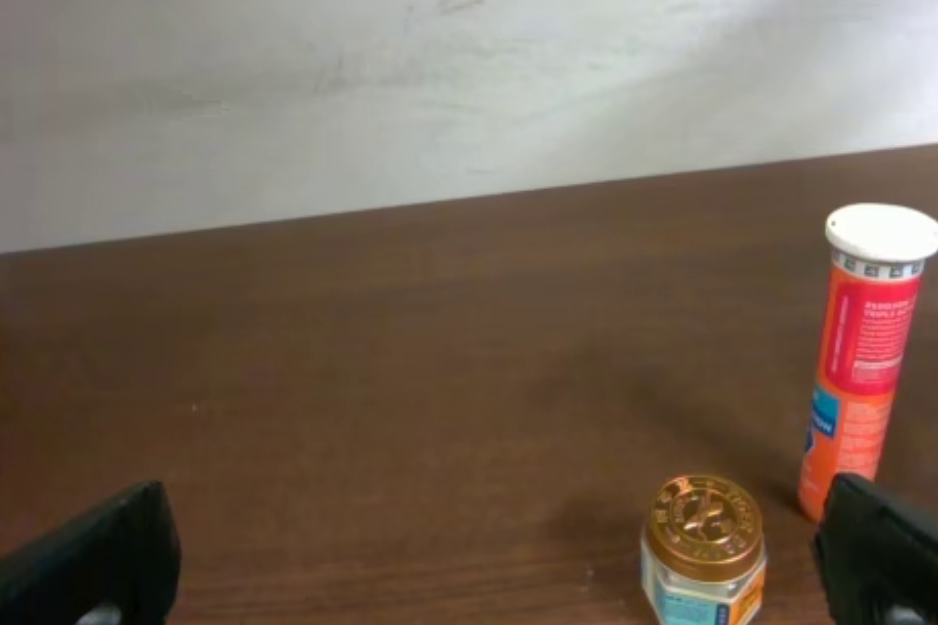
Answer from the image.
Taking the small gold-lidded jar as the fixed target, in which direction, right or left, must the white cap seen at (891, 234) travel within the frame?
left
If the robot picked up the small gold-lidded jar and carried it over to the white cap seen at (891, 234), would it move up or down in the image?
up
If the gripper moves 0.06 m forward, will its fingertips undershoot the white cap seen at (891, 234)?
yes
